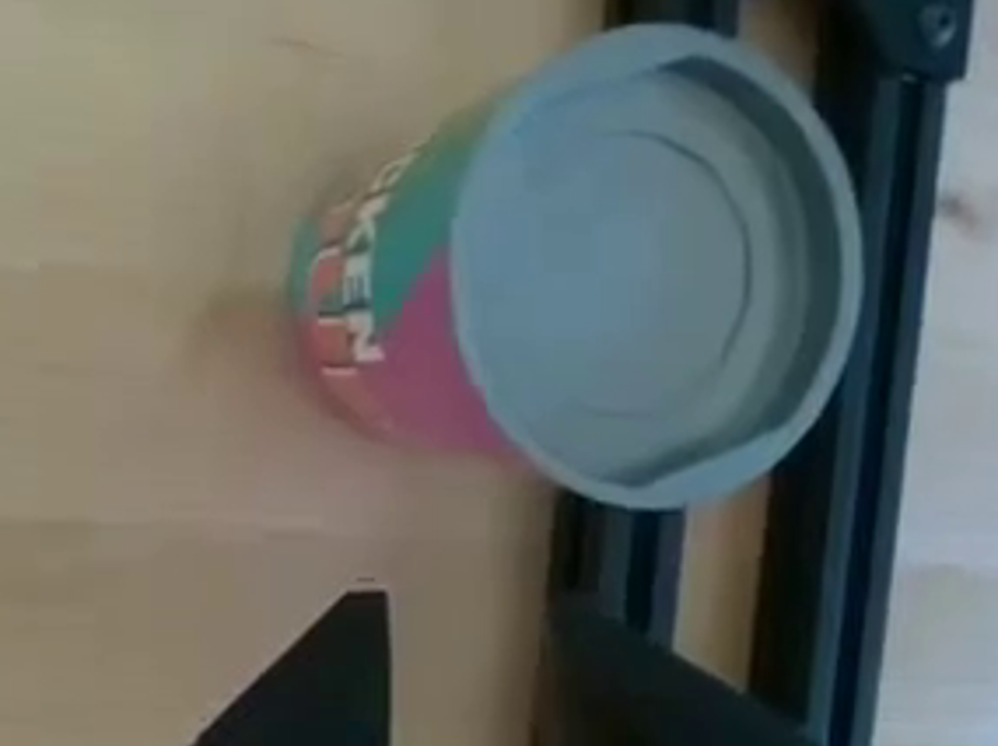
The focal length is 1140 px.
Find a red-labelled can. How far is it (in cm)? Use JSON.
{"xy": [604, 267], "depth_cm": 16.3}
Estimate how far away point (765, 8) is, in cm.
24.9
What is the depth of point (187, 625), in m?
0.227
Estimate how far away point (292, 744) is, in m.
0.071
